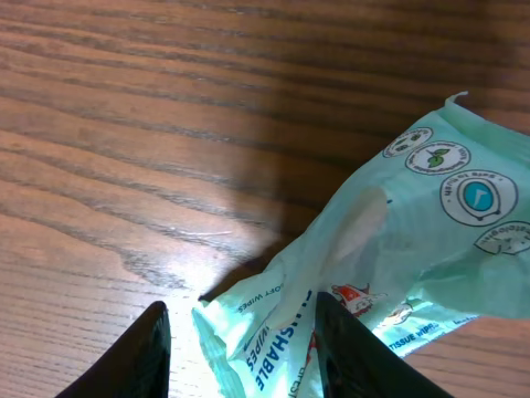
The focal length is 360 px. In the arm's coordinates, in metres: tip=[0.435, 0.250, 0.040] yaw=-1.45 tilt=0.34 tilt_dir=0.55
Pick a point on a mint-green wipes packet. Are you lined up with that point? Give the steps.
Mint-green wipes packet: at (413, 243)
Where the gripper would land: (248, 279)
Offset right in the picture ≈ 0.047 m
Offset up in the picture ≈ 0.022 m
Picture right, in the arm's axes = (cos(yaw), sin(yaw)) = (cos(-1.45), sin(-1.45)) = (0.121, -0.993)
Picture up, in the arm's axes = (-sin(yaw), cos(yaw)) = (0.993, 0.121)
Move = offset right × picture right + offset up × picture up = 0.047 × (0.121, -0.993) + 0.022 × (0.993, 0.121) = (0.028, -0.044) m
New position = tip + move = (0.435, 0.250) + (0.028, -0.044) = (0.463, 0.206) m
Distance to move = √(0.028² + (-0.044)²) = 0.052 m
Lined up (within 0.02 m)? 0.052 ≥ 0.02, so no
